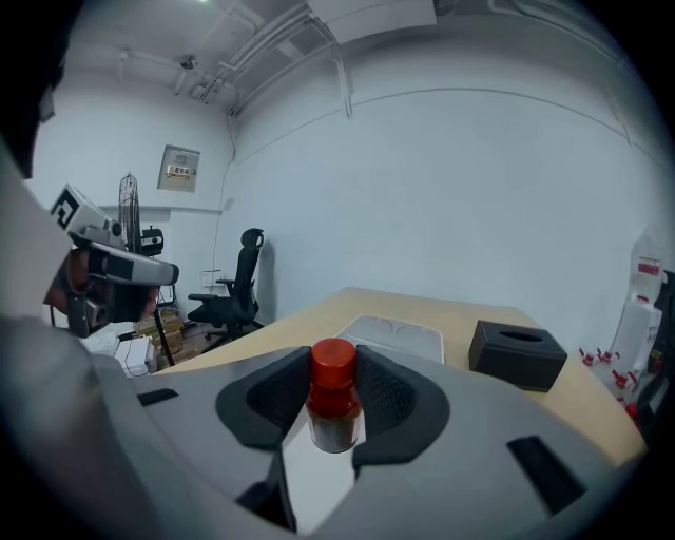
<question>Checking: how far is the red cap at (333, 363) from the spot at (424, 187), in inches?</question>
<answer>39.2in</answer>
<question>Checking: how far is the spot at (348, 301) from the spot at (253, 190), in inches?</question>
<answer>63.0in</answer>
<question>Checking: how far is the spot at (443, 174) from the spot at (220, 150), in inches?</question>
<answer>99.0in</answer>
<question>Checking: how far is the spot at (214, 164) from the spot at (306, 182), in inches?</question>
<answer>60.2in</answer>
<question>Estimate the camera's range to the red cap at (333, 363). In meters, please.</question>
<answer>0.091m</answer>
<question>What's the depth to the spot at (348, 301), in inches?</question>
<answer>29.9in</answer>
